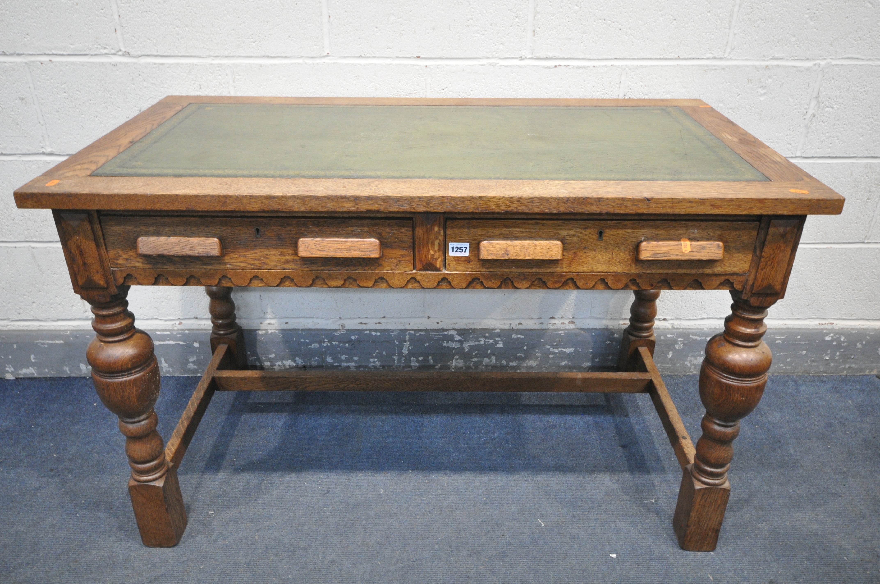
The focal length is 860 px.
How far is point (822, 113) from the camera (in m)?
1.816
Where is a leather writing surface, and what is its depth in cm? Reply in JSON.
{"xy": [435, 145], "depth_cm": 144.2}
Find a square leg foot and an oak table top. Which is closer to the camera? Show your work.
Square leg foot: pixel (700, 513), depth ≈ 152.7 cm
Oak table top: pixel (428, 237), depth ≈ 130.6 cm
Compare the depths: 130.6 < 152.7
Answer: oak table top
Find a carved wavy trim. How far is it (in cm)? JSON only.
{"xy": [434, 278], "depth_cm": 134.0}
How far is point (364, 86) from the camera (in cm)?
179.9
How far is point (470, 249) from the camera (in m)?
1.317
